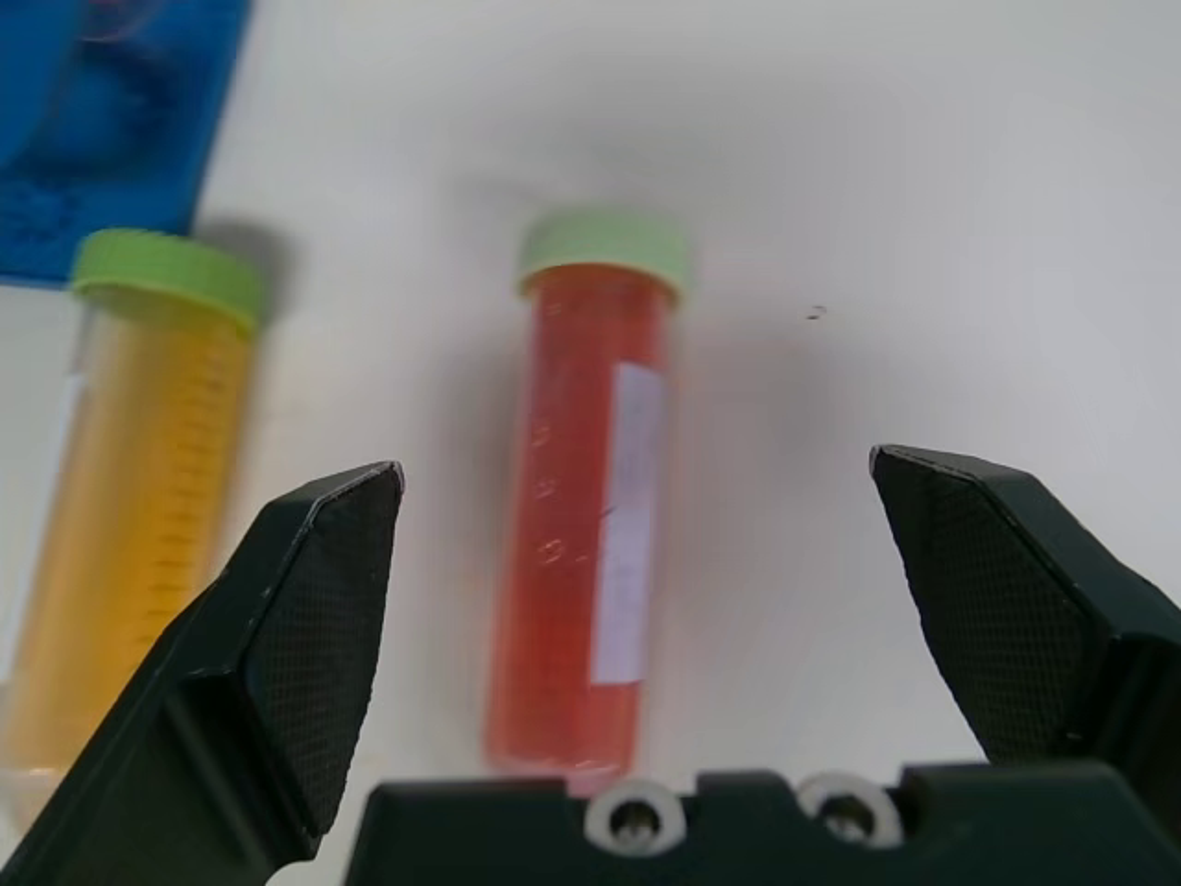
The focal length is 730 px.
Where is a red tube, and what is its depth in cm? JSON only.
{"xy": [582, 538], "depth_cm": 13.2}
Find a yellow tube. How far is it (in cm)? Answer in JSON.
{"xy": [139, 501], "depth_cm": 14.1}
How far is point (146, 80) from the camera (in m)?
0.170
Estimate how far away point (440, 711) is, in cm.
14.5
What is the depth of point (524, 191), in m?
0.170
